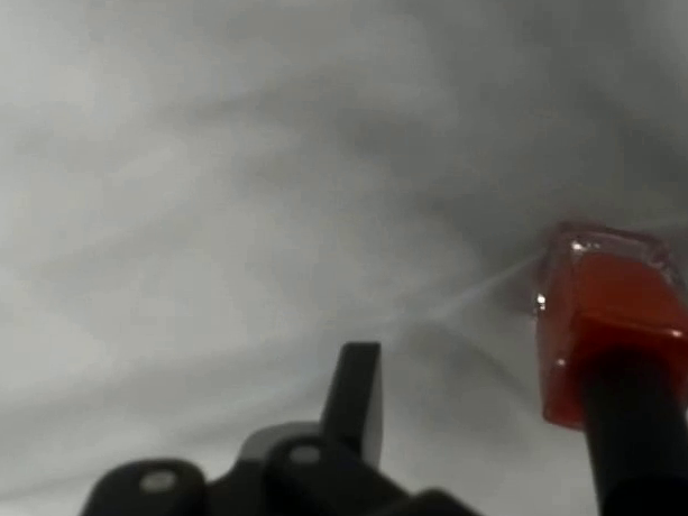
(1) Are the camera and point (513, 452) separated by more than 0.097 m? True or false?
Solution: True
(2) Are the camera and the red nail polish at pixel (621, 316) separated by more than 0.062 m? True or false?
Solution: True
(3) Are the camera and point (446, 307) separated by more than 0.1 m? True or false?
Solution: True
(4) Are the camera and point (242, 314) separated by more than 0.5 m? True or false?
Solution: False
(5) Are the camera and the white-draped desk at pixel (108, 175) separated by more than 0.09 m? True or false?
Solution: True
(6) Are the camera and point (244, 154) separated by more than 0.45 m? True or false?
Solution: False
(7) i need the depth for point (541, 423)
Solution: 0.204 m
